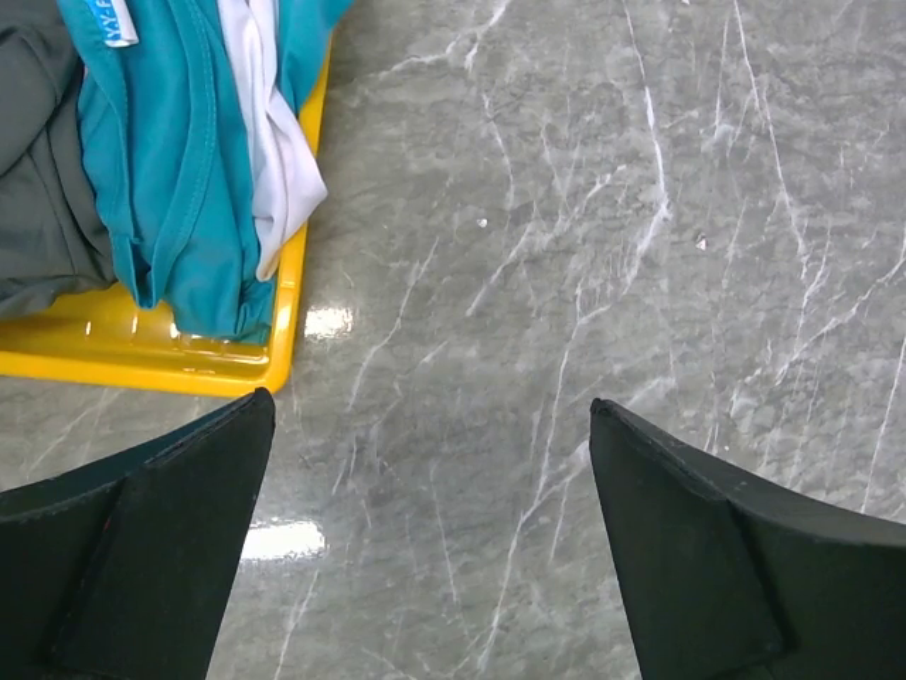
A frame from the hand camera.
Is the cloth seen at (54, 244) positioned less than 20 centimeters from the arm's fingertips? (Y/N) N
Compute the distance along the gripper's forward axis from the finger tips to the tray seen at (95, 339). 12.8 centimeters
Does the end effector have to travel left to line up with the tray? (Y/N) Y
